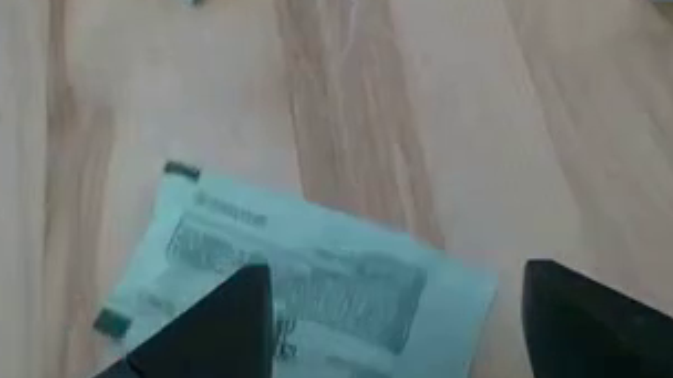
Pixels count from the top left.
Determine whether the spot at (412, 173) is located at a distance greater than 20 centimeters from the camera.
no

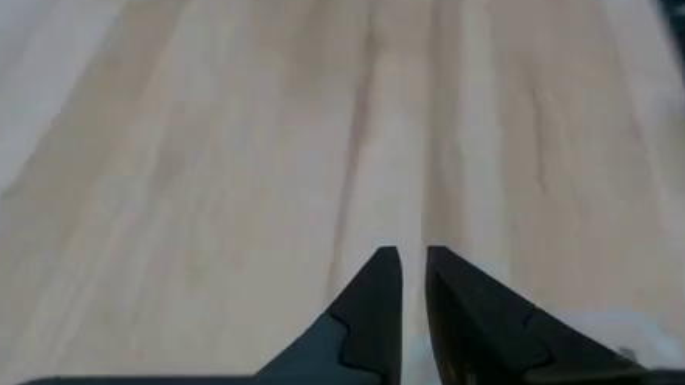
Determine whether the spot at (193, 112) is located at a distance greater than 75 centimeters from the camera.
no

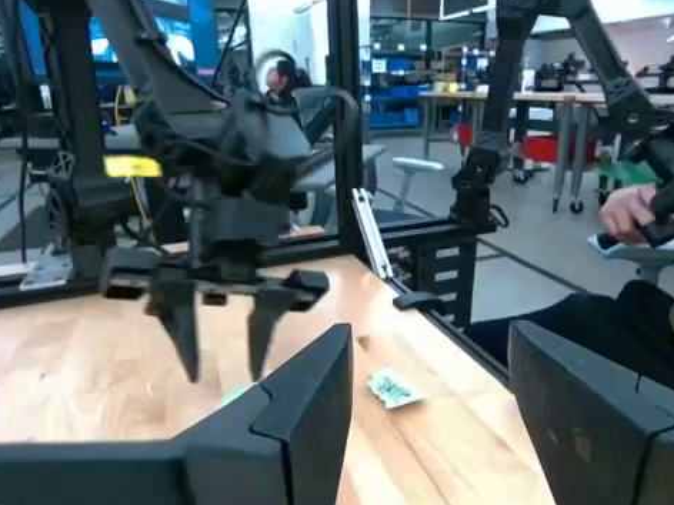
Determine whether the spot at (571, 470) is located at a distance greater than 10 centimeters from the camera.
no

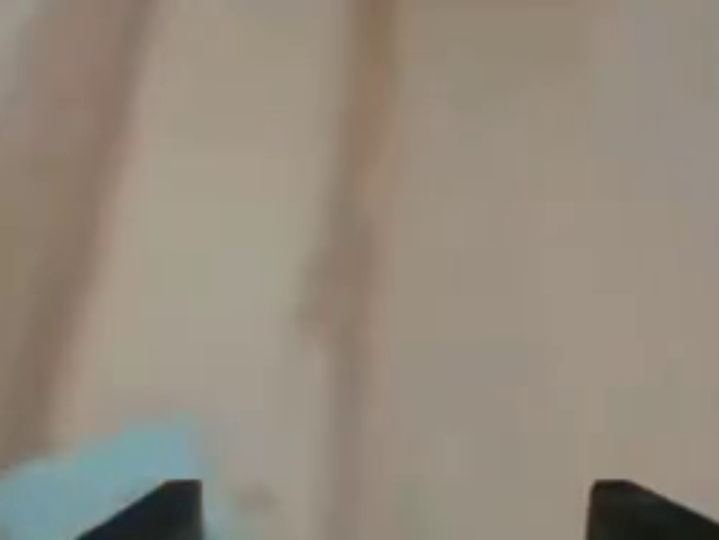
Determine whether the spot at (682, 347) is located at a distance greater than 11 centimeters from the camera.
yes

